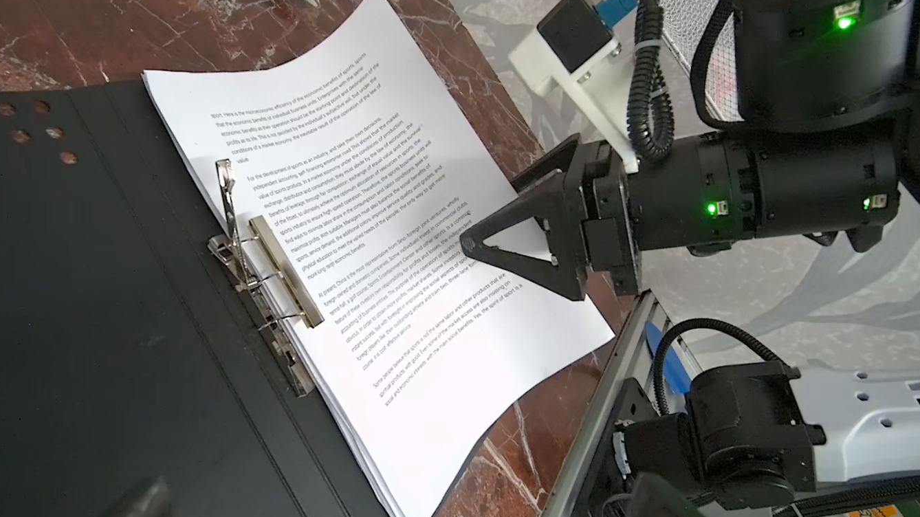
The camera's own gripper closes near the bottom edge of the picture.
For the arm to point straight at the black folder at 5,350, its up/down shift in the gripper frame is 1.4 inches down.
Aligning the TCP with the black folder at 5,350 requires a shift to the left.
